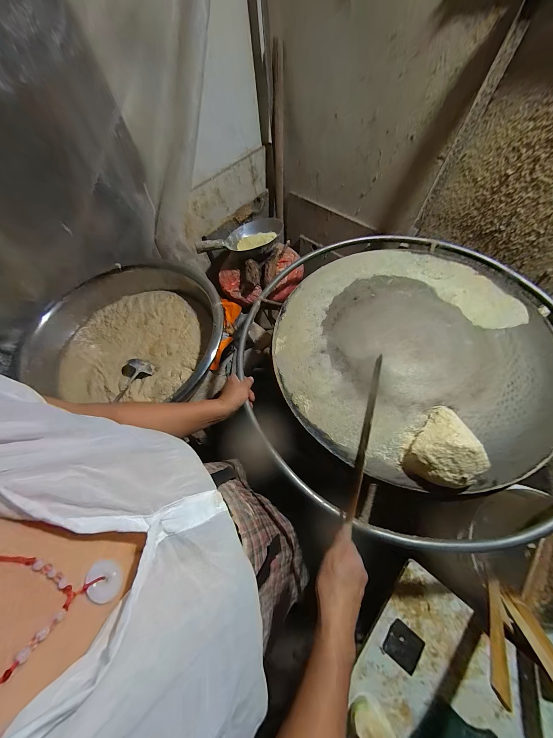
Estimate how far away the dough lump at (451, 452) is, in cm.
43.9
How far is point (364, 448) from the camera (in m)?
0.484
